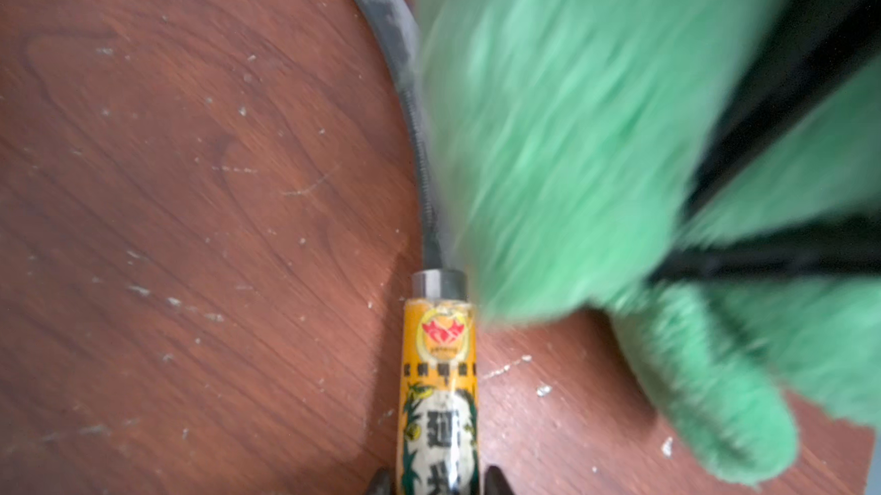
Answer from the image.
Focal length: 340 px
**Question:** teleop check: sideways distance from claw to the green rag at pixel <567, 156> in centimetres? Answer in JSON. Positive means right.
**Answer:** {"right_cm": 2.0}

